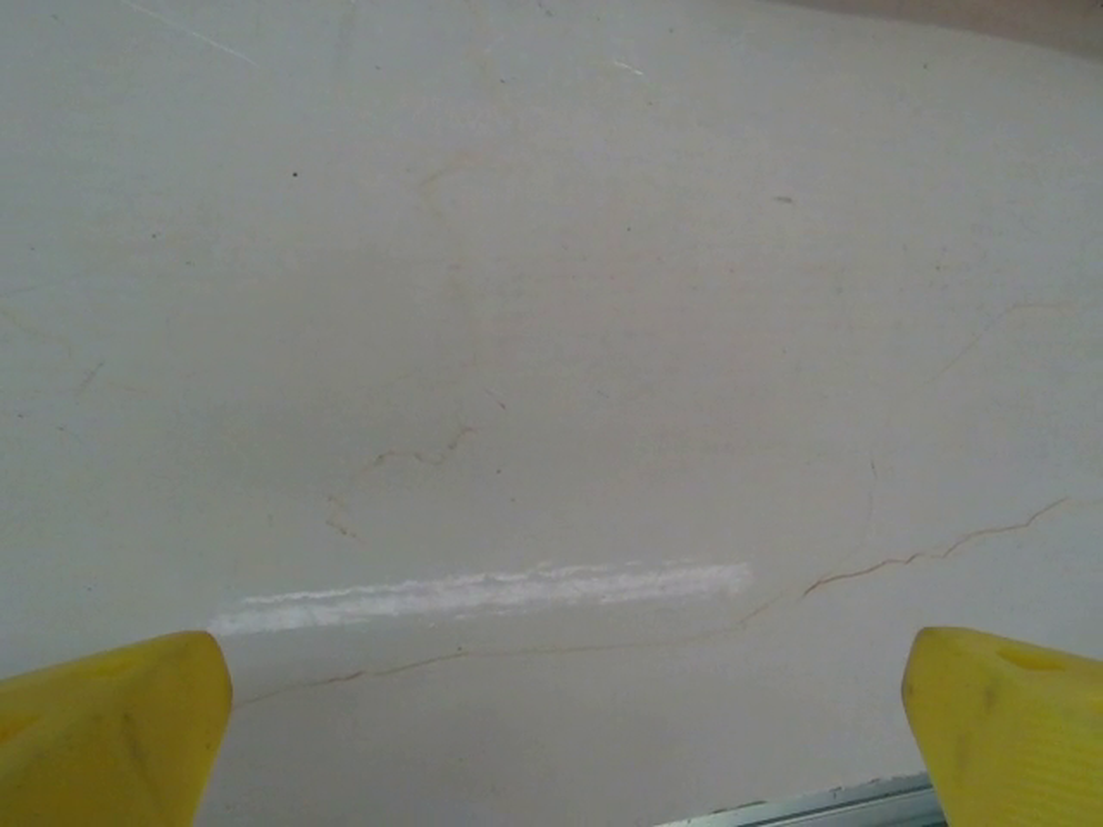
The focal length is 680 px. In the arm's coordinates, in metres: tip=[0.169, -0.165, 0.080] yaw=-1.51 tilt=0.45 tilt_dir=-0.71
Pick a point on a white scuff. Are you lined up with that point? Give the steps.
White scuff: pixel (483, 591)
Going straight down, the gripper lands at: (471, 531)
Gap right in the image ≈ 0.003 m
Gap up in the image ≈ -0.015 m
Image right, in the arm's axes = (cos(yaw), sin(yaw)) = (cos(-1.51), sin(-1.51)) = (0.061, -0.998)
Image up, in the arm's axes = (-sin(yaw), cos(yaw)) = (0.998, 0.061)
Move = gap right × image right + gap up × image up = 0.003 × (0.061, -0.998) + (-0.015) × (0.998, 0.061) = (-0.015, -0.004) m
Goal = tip + move = (0.169, -0.165) + (-0.015, -0.004) = (0.154, -0.169) m
Distance to move = √((-0.015)² + (-0.004)²) = 0.016 m
Lined up (within 0.02 m)? 0.016 < 0.02, so yes
